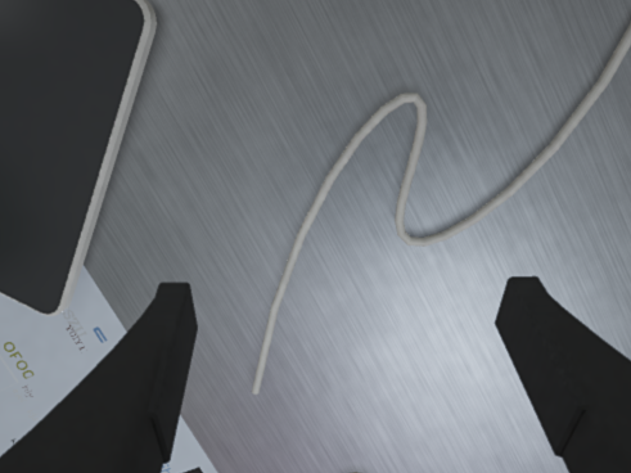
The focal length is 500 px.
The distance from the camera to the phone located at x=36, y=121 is 209 mm.
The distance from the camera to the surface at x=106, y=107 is 203 mm.
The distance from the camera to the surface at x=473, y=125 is 193 mm.
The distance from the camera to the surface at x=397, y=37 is 188 mm.
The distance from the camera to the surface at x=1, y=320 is 251 mm.
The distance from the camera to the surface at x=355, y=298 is 220 mm.
